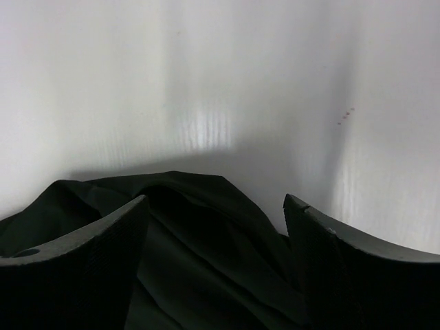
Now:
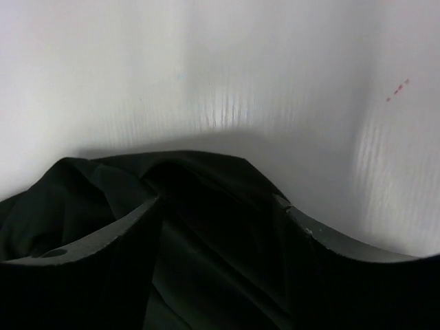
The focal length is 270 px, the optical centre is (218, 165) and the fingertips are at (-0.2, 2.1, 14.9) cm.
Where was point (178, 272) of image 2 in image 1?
[170, 278]
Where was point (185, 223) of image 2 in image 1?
[175, 234]
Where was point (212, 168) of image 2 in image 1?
[197, 185]
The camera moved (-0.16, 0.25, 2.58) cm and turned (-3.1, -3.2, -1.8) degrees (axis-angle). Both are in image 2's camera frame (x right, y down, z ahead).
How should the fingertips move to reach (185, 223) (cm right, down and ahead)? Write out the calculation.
Match in image 1: (175, 234)
Lens distortion: small
Without the rotation = (175, 234) rotated by (3.1, 3.2, 1.8) degrees = (189, 217)
Parallax in y = 217 - 223 = -6 px, too small to triangulate
Depth by eye ≈ 17.8 cm
Right of the camera = (x - centre x) × depth / focal length = (185 - 218) × 17.8 / 270 = -2.2 cm
Down from the camera = (y - centre y) × depth / focal length = (223 - 165) × 17.8 / 270 = 3.8 cm
Offset = (right, down, depth) - fingertips = (-2.2, 3.8, 17.8) - (-0.2, 2.1, 14.9) = (-2.0, 1.7, 2.9) cm
Between the fingers? no
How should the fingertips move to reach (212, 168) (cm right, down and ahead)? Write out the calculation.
Match in image 1: (197, 185)
Lens distortion: small
Without the rotation = (197, 185) rotated by (3.1, 3.2, 1.8) degrees = (212, 170)
Parallax in y = 170 - 168 = 2 px, too small to triangulate
Depth by eye ≈ 17.4 cm
Right of the camera = (x - centre x) × depth / focal length = (212 - 218) × 17.4 / 270 = -0.4 cm
Down from the camera = (y - centre y) × depth / focal length = (168 - 165) × 17.4 / 270 = 0.2 cm
Offset = (right, down, depth) - fingertips = (-0.4, 0.2, 17.4) - (-0.2, 2.1, 14.9) = (-0.2, -1.9, 2.5) cm
Between the fingers? no
